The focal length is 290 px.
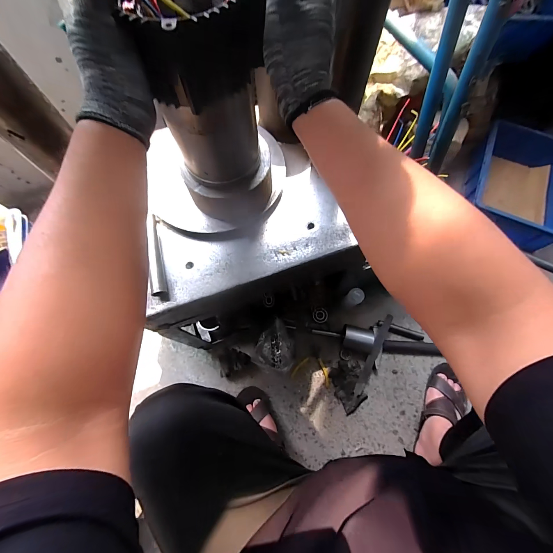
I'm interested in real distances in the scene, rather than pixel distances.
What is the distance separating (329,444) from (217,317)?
471mm

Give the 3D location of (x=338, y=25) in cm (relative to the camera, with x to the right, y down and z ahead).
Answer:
(7.5, -30.2, 33.5)

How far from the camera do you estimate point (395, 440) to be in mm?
798

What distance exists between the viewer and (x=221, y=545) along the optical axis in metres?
0.364

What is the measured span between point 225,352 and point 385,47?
860 mm

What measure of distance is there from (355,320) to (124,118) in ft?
2.712

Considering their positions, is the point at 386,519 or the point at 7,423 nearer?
the point at 7,423

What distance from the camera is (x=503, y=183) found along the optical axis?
44.10 inches

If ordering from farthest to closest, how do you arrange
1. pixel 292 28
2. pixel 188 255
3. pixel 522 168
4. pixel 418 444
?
pixel 522 168 > pixel 418 444 > pixel 188 255 > pixel 292 28

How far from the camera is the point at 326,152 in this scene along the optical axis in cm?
27.4

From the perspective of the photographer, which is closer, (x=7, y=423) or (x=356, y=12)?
(x=7, y=423)

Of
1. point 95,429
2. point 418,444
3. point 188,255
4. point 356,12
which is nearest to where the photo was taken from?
point 95,429

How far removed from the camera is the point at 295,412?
828 millimetres

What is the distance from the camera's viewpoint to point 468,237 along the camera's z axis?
0.213m

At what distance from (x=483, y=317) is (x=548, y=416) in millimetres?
67

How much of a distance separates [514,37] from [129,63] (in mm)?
1101

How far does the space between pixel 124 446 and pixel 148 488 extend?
0.235m

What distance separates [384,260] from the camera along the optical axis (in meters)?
0.262

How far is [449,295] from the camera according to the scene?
219 mm

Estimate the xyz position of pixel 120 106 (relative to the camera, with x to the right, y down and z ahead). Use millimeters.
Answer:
(-141, -154, 262)

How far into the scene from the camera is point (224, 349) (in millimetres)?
850

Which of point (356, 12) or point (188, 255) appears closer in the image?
point (356, 12)

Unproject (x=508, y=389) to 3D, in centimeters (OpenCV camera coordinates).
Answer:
(15.9, 7.7, 19.1)
